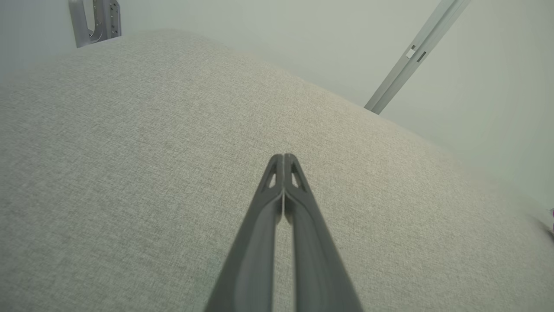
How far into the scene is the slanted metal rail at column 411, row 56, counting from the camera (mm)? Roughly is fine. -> 619 mm
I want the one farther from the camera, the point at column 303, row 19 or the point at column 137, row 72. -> the point at column 303, row 19
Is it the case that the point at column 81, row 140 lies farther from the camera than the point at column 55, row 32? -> no
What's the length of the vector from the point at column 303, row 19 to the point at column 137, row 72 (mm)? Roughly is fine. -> 513 mm
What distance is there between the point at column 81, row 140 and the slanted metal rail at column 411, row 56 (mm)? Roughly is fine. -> 771 mm
